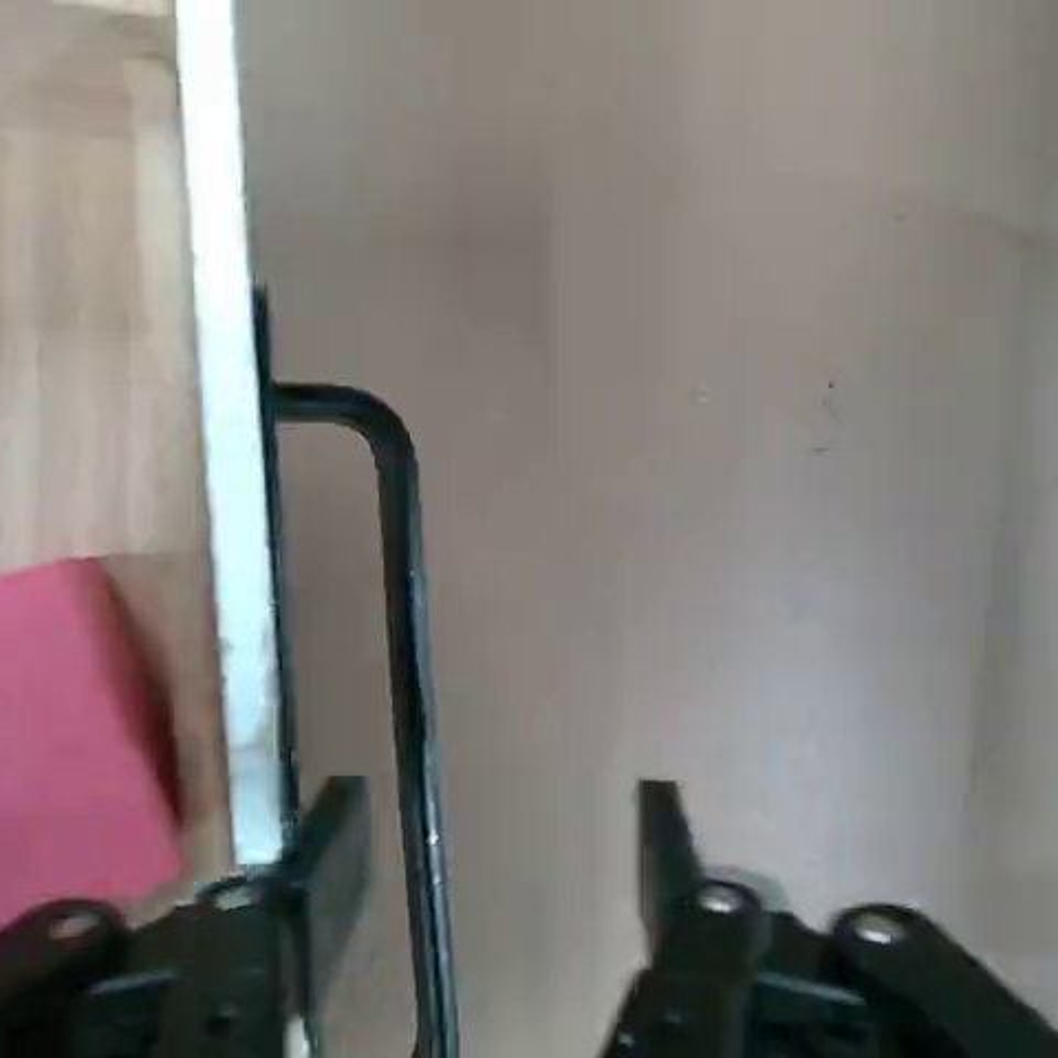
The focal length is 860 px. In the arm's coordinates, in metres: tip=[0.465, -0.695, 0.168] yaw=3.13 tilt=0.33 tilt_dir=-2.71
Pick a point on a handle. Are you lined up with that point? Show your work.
Handle: at (408, 660)
Spot straight below the gripper: (400, 684)
Error right in the picture ≈ -0.011 m
Error up in the picture ≈ 0.023 m
Picture right, in the arm's axes = (cos(yaw), sin(yaw)) = (cos(3.13), sin(3.13)) = (-1.000, 0.012)
Picture up, in the arm's axes = (-sin(yaw), cos(yaw)) = (-0.012, -1.000)
Move = error right × picture right + error up × picture up = -0.011 × (-1.000, 0.012) + 0.023 × (-0.012, -1.000) = (0.011, -0.023) m
Target = tip + move = (0.465, -0.695) + (0.011, -0.023) = (0.476, -0.718) m
Distance to move = √(0.011² + (-0.023)²) = 0.025 m
Lined up (within 0.02 m)? 0.025 ≥ 0.02, so no
